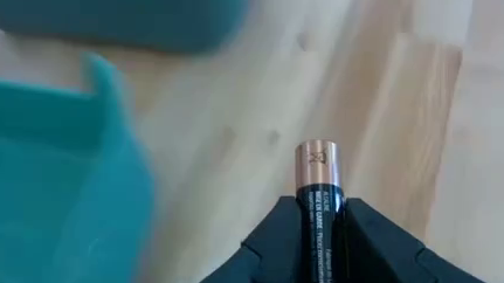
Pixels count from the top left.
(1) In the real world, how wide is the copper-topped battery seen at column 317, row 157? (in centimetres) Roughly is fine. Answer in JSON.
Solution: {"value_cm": 1}
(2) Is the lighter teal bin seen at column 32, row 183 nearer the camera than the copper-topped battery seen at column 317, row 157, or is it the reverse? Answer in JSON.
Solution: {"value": "copper-topped battery"}
